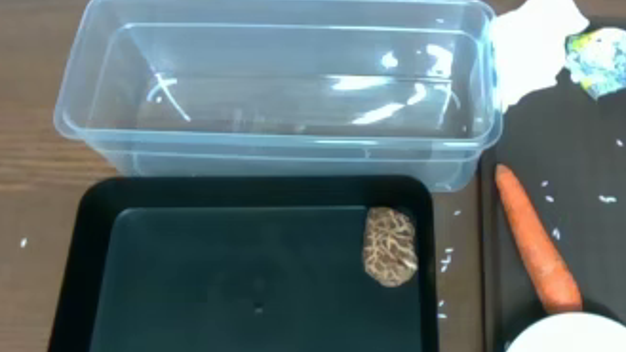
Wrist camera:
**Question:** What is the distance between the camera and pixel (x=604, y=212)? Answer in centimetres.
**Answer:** 48.2

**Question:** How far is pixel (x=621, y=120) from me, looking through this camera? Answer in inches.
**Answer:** 20.4

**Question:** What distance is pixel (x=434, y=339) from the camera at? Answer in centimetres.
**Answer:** 45.0

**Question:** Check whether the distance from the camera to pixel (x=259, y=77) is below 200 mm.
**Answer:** no

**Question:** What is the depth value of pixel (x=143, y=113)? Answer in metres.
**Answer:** 0.577

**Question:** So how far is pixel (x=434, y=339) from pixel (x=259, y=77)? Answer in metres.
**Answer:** 0.279

